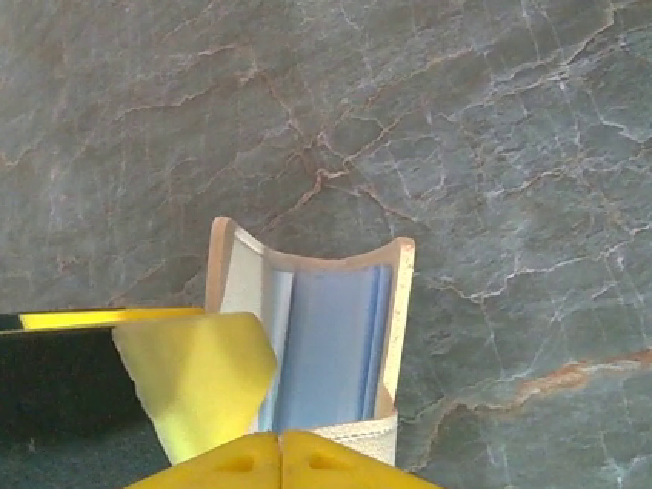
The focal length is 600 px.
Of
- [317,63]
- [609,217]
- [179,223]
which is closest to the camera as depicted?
[609,217]

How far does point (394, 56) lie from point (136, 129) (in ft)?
0.48

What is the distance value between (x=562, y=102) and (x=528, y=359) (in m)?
0.07

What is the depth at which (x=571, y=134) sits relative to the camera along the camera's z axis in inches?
6.96

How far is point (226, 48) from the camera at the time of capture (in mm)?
271

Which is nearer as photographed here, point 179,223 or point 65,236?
point 179,223

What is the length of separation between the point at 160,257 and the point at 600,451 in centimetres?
18.8

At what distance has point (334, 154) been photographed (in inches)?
8.81

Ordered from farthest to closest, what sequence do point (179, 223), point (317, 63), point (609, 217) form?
1. point (179, 223)
2. point (317, 63)
3. point (609, 217)

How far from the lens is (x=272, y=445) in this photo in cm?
8.5

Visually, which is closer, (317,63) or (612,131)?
(612,131)

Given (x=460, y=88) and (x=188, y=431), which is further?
(x=460, y=88)

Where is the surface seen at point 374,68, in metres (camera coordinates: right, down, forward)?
(0.017, -0.064, 0.221)

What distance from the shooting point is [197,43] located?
284 mm

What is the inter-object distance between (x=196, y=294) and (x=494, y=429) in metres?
0.13

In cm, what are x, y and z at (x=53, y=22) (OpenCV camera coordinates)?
(-17.7, -14.4, 37.5)

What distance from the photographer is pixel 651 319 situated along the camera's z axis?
0.514ft

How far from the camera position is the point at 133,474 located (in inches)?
3.88

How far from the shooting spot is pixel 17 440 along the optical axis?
0.09 metres

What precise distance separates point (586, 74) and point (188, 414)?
14.6 centimetres

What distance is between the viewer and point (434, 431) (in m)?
0.18

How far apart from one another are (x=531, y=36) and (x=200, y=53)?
0.16m

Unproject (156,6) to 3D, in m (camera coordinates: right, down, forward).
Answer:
(-0.090, -0.126, 0.310)
